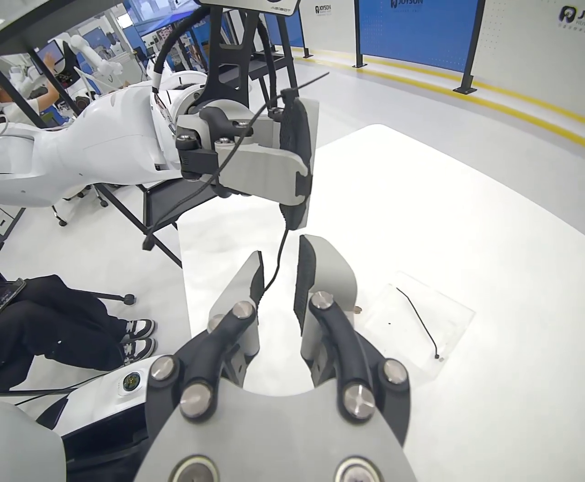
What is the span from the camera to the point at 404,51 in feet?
5.374

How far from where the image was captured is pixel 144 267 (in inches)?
48.31

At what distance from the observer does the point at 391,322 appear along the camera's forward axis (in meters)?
0.284

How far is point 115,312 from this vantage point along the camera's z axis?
3.510 feet

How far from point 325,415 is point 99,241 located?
1880mm

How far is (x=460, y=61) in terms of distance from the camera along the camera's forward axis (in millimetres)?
1381

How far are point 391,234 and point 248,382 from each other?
12.06 inches

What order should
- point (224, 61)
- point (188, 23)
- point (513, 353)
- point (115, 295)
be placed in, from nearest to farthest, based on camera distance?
point (188, 23)
point (224, 61)
point (513, 353)
point (115, 295)

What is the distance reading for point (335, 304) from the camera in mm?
80

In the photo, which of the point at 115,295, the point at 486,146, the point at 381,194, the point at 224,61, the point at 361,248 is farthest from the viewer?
the point at 486,146

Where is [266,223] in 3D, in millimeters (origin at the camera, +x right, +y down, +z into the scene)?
(-35, -19, 449)

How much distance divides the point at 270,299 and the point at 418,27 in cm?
215.6

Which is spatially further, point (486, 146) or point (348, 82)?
point (348, 82)

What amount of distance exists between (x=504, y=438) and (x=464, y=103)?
2.023 meters

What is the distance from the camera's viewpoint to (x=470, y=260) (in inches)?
12.14

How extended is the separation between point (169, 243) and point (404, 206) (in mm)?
1203

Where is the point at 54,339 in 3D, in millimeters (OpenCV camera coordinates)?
(-708, 330, 648)

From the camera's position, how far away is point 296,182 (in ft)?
0.303

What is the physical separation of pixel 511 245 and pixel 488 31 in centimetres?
171.4

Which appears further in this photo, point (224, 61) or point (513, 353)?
point (513, 353)

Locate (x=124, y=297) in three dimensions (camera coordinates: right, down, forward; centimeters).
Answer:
(-75.5, 30.8, 104.4)

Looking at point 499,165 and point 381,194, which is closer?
point 381,194

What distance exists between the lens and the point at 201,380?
6.1cm
